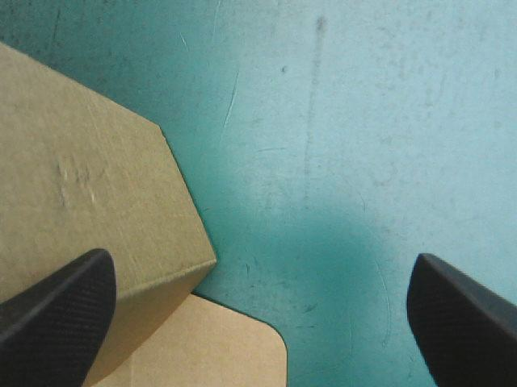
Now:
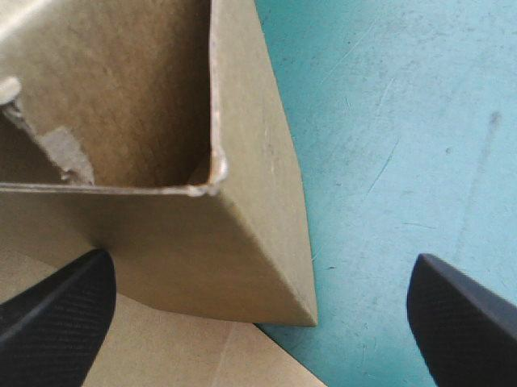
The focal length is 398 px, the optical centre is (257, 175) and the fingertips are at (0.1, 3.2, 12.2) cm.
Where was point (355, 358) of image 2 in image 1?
[242, 277]
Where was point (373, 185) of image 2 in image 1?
[225, 122]
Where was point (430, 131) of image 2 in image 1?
[264, 52]
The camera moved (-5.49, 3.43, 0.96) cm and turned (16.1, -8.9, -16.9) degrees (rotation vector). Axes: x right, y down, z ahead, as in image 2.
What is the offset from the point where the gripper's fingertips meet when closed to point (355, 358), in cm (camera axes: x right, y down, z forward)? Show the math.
Match in image 1: (242, 277)
Lens distortion: small
Without the rotation = (242, 277) rotated by (-16.1, 8.9, 16.9) degrees = (255, 407)
Shift in x = 255 - 355 = -100 px
Pixels from centre = 255 - 257 = -2 px
Depth = (focal length * move right - pixels from centre * move ahead) / shift = (398 * (-5.49) - (-2) * 0.96) / (-100) = (-2185.02 - (-1.92)) / (-100) = -2183.1 / (-100) = 21.8 cm
Right of the camera = (x - centre x) * depth / focal length = (355 - 257) * 21.8 / 398 = 5.4 cm
Down from the camera = (y - centre y) * depth / focal length = (358 - 175) * 21.8 / 398 = 10.0 cm
Offset = (right, down, depth) - fingertips = (5.4, 10.0, 21.8) - (0.1, 3.2, 12.2) = (5.3, 6.8, 9.6) cm
If I closed now, would that point be between the fingertips? no
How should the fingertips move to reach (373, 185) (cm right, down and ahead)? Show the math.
Match in image 1: (225, 122)
Lens distortion: small
Without the rotation = (225, 122) rotated by (-16.1, 8.9, 16.9) degrees = (287, 235)
Shift in x = 287 - 373 = -86 px
Pixels from centre = 287 - 257 = 30 px
Depth = (focal length * move right - pixels from centre * move ahead) / shift = (398 * (-5.49) - 30 * 0.96) / (-86) = (-2185.02 - 28.8) / (-86) = -2213.82 / (-86) = 25.7 cm
Right of the camera = (x - centre x) * depth / focal length = (373 - 257) * 25.7 / 398 = 7.5 cm
Down from the camera = (y - centre y) * depth / focal length = (185 - 175) * 25.7 / 398 = 0.6 cm
Offset = (right, down, depth) - fingertips = (7.5, 0.6, 25.7) - (0.1, 3.2, 12.2) = (7.4, -2.6, 13.5) cm
If I closed now, would that point be between the fingertips? no
